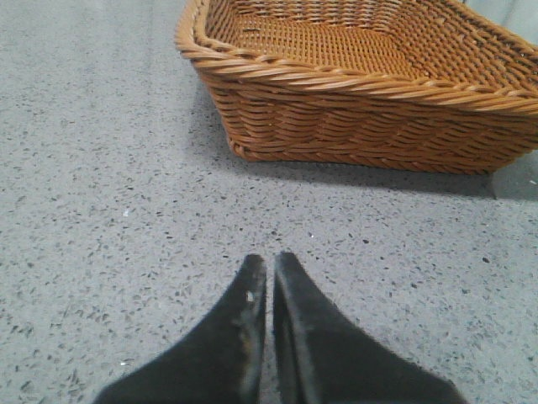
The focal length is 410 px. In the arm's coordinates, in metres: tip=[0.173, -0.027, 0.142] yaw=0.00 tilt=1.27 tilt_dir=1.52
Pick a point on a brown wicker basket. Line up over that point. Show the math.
Brown wicker basket: at (362, 108)
Going straight down, the gripper lands at: (245, 374)
Offset right in the picture: about 0.044 m
Offset up in the picture: about 0.108 m
Picture right, in the arm's axes = (cos(yaw), sin(yaw)) = (cos(0.00), sin(0.00)) = (1.000, 0.000)
Picture up, in the arm's axes = (-sin(yaw), cos(yaw)) = (0.000, 1.000)
Move = offset right * picture right + offset up * picture up = 0.044 * (1.000, 0.000) + 0.108 * (0.000, 1.000) = (0.044, 0.108) m
New position = tip + move = (0.173, -0.027) + (0.044, 0.108) = (0.217, 0.081) m
Length of the move = sqrt(0.044^2 + 0.108^2) = 0.117 m
Lined up to begin with (within 0.02 m)? 0.117 >= 0.02, so no
